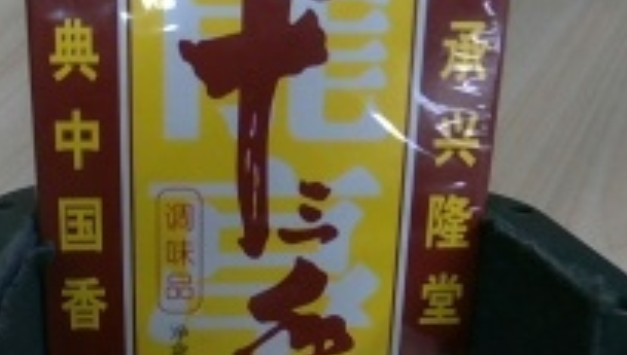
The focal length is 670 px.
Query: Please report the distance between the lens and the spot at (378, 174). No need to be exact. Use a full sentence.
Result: In this image, the depth of the spot at (378, 174) is roughly 8cm.
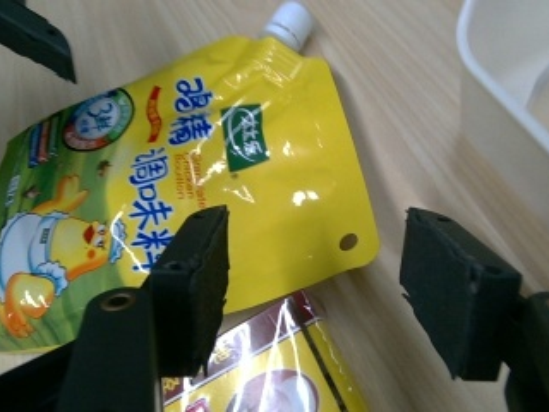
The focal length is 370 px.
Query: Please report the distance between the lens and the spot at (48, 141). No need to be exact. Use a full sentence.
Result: In this image, the depth of the spot at (48, 141) is roughly 20cm.
